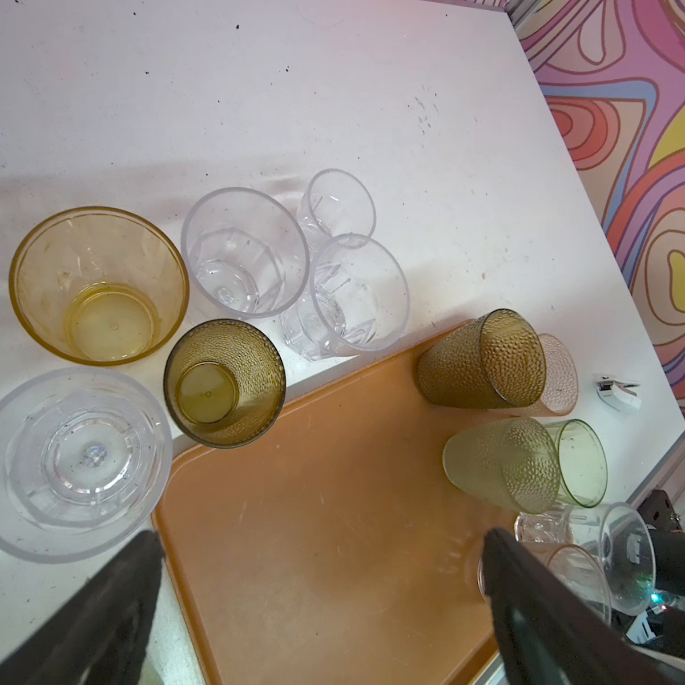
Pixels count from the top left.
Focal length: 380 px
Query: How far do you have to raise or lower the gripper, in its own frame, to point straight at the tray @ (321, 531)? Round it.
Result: 18 cm down
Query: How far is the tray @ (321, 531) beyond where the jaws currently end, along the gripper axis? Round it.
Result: 15 cm
